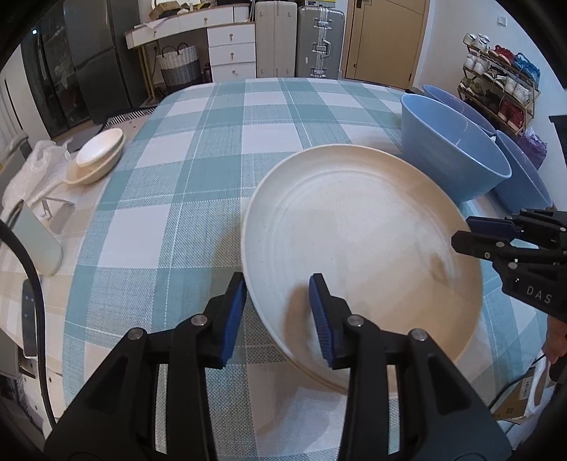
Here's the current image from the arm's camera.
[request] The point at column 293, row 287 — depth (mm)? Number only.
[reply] 157
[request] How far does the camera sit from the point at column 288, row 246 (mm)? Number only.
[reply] 176
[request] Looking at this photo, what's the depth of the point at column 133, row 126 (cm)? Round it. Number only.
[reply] 158
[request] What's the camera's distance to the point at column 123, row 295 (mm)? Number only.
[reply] 191
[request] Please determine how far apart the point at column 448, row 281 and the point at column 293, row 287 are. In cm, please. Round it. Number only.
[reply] 16
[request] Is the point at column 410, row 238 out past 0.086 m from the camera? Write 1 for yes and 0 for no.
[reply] 1
